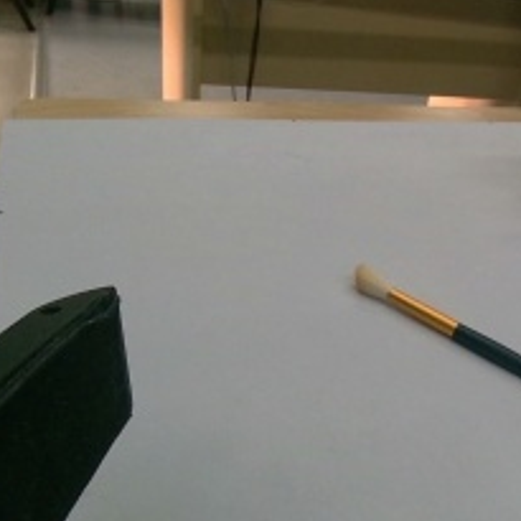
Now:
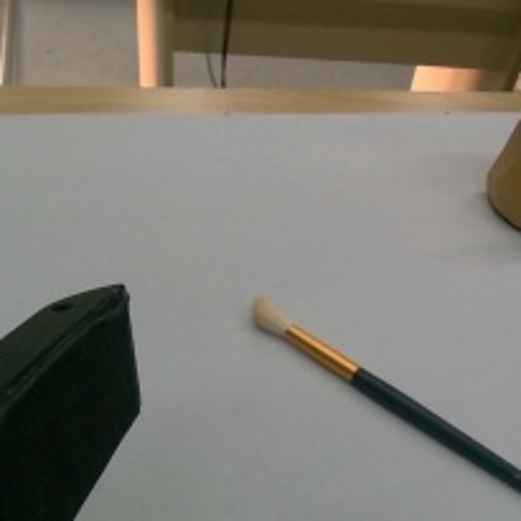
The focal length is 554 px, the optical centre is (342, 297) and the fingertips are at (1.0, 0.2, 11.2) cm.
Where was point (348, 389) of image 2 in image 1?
[450, 343]
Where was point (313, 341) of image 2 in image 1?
[415, 302]
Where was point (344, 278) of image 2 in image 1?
[427, 254]
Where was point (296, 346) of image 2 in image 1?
[397, 307]
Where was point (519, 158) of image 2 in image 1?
out of view
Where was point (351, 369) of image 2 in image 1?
[452, 326]
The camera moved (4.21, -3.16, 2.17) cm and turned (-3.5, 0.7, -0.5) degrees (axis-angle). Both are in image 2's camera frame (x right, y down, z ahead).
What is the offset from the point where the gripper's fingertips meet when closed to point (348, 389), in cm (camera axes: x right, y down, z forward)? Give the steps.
In image 1: (450, 343)
Lens distortion: small
Without the rotation = (450, 343) rotated by (3.5, -0.7, 0.5) degrees = (442, 310)
Shift in x = 442 − 348 = 94 px
Pixels from centre = 442 − 342 = 100 px
Depth = (focal length × move right − pixels from centre × move ahead) ÷ shift = (554 × 4.21 − 100 × 2.17) ÷ 94 = (2332.34 − 217) ÷ 94 = 2115.34 ÷ 94 = 22.5 cm
Right of the camera = (x − centre x) × depth ÷ focal length = (348 − 342) × 22.5 ÷ 554 = 0.2 cm
Down from the camera = (y − centre y) × depth ÷ focal length = (389 − 297) × 22.5 ÷ 554 = 3.7 cm
From the fingertips = (right, down, depth) − fingertips = (0.2, 3.7, 22.5) − (1.0, 0.2, 11.2) = (-0.8, 3.5, 11.3) cm
Between the fingers? no
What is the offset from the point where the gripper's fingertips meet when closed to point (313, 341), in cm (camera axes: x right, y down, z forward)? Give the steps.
In image 1: (415, 302)
Lens distortion: small
Without the rotation = (415, 302) rotated by (3.5, -0.7, 0.5) degrees = (408, 269)
Shift in x = 408 − 313 = 95 px
Pixels from centre = 408 − 342 = 66 px
Depth = (focal length × move right − pixels from centre × move ahead) ÷ shift = (554 × 4.21 − 66 × 2.17) ÷ 95 = (2332.34 − 143.22) ÷ 95 = 2189.12 ÷ 95 = 23.0 cm
Right of the camera = (x − centre x) × depth ÷ focal length = (313 − 342) × 23.0 ÷ 554 = -1.2 cm
Down from the camera = (y − centre y) × depth ÷ focal length = (341 − 297) × 23.0 ÷ 554 = 1.8 cm
From the fingertips = (right, down, depth) − fingertips = (-1.2, 1.8, 23.0) − (1.0, 0.2, 11.2) = (-2.2, 1.6, 11.8) cm
Between the fingers? no
